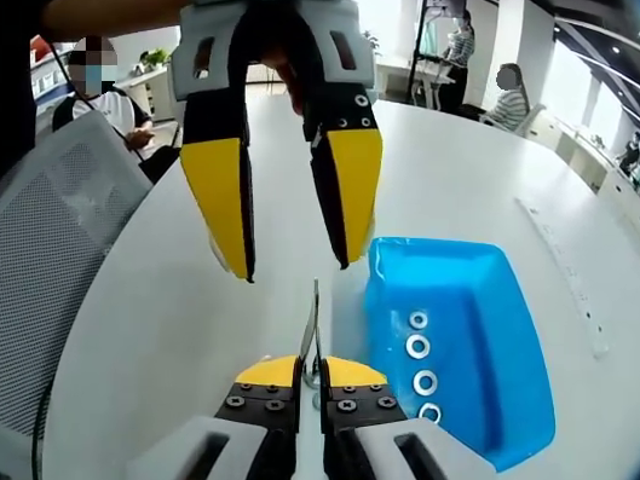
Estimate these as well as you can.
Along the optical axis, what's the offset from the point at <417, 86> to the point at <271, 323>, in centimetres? -165.8
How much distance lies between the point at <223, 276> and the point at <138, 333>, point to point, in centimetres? 9.3
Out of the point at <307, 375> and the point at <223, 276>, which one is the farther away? point at <223, 276>
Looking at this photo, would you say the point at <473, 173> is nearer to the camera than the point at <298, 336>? No
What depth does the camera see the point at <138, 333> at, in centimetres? 16.1
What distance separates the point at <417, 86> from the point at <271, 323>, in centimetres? 236.1
